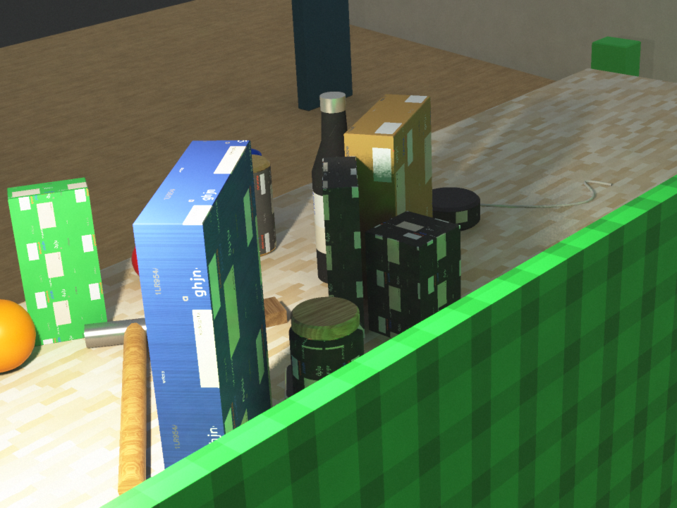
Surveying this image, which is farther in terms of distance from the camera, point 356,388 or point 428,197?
point 428,197

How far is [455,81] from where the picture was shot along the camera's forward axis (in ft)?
16.761

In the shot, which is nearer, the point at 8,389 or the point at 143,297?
the point at 143,297

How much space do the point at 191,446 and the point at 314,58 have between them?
392.0cm

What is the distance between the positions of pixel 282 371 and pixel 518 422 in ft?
1.565

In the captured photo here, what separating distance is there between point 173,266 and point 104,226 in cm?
295.3

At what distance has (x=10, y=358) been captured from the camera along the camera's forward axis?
1.246m

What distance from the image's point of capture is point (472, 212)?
61.57 inches

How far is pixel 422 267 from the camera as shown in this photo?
1.242 meters

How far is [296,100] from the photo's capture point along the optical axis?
496.1 cm

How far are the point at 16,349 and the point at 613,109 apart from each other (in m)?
1.182

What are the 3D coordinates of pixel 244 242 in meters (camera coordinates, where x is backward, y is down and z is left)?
(-1.019, -0.010, 0.082)

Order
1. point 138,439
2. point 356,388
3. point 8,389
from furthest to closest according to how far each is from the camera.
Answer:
point 8,389 > point 138,439 > point 356,388

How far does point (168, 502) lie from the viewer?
1.878 ft

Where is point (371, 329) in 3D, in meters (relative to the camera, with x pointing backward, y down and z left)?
(-1.320, 0.084, -0.037)

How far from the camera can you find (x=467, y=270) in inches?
57.32

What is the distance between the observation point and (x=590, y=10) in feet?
15.642
